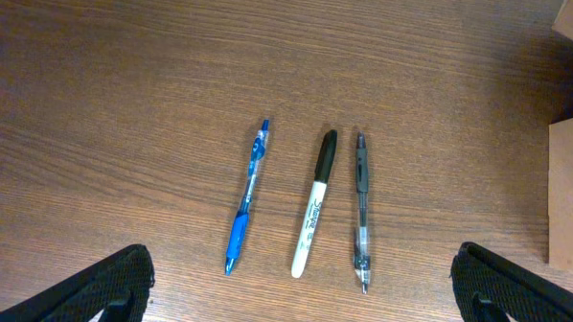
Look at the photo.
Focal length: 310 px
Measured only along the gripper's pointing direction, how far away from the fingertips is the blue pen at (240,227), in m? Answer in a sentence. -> The approach depth from the fingertips to the blue pen at (240,227) is about 0.147 m.
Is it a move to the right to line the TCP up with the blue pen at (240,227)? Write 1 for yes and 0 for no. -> 0
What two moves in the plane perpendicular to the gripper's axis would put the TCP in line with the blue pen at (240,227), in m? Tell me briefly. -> You'd move 0.059 m to the left and 0.111 m down.
